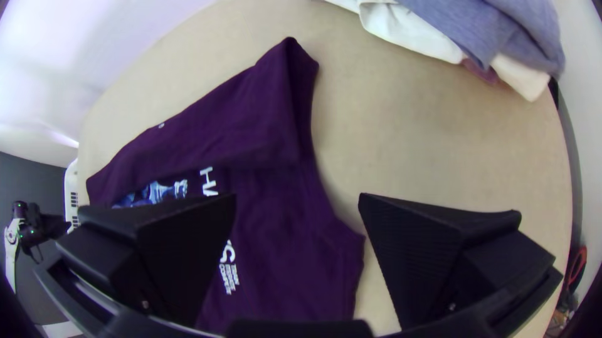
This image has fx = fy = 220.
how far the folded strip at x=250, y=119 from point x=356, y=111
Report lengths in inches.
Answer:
4.1 inches
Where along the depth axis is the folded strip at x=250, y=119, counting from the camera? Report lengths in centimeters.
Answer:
20.0 centimeters
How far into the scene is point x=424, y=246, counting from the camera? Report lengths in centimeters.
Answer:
5.6 centimeters
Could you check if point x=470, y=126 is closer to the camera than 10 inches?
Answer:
Yes
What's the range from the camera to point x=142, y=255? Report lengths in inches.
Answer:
1.6 inches
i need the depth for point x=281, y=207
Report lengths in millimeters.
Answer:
206 millimeters
